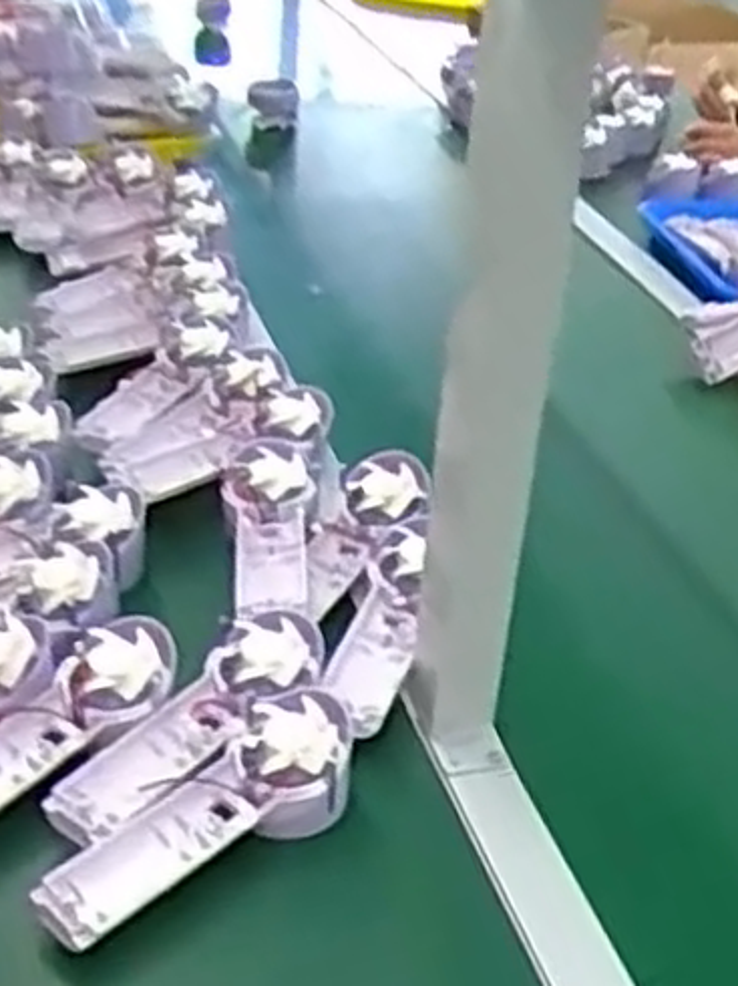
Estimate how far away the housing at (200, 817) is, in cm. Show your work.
Opposite edges: (63, 947), (347, 714)
Actual size: about 18.3 cm
Size in pixels = sqrt((347 - 63)^2 + (947 - 714)^2) = 367 px
Focal length: about 1350 px
Distance = focal length * actual size / size in pixels = 1350 * 18.3 / 367 = 67.3 cm
